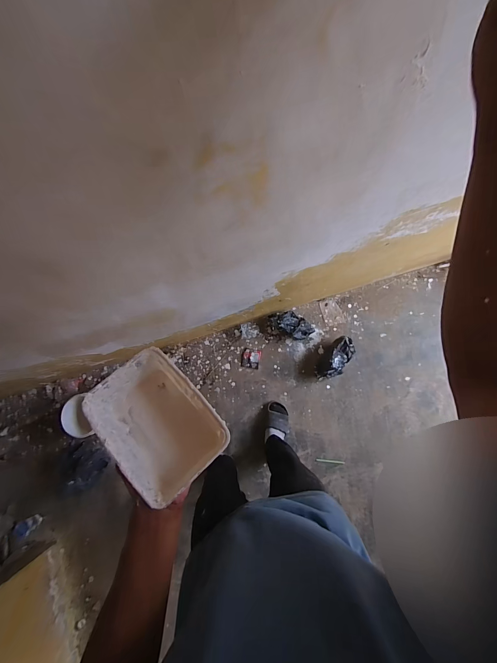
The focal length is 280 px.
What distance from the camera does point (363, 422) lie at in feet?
4.235

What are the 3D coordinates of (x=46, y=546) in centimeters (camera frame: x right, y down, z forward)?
(-89.7, 95.5, 124.0)

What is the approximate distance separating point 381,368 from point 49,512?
1.674m

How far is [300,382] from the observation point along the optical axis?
1.326 meters

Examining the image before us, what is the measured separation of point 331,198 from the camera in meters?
0.537

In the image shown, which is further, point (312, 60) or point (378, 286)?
point (378, 286)

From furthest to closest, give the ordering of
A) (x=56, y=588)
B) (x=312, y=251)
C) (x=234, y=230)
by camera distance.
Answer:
1. (x=56, y=588)
2. (x=312, y=251)
3. (x=234, y=230)

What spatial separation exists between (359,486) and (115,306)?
124.0 centimetres

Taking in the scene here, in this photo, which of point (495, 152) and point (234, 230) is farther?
point (234, 230)

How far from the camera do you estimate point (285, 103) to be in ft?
1.041

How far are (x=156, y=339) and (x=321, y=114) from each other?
3.338ft

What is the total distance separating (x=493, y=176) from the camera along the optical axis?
210mm

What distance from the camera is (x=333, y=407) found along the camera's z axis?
1.308m

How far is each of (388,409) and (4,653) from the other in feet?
5.416

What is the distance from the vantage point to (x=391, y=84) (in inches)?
12.95

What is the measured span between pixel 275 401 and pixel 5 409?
4.291 feet

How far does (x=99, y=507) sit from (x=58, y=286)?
1.224m

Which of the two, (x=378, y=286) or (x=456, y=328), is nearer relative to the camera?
(x=456, y=328)

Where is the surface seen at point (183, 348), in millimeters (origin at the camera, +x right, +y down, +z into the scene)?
(-317, 82, 1371)

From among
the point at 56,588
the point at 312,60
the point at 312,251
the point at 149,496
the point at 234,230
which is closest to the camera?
the point at 312,60

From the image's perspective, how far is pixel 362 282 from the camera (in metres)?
1.380

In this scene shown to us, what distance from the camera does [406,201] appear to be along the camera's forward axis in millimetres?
637

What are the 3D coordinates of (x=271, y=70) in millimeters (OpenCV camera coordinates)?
(24, -263, 281)
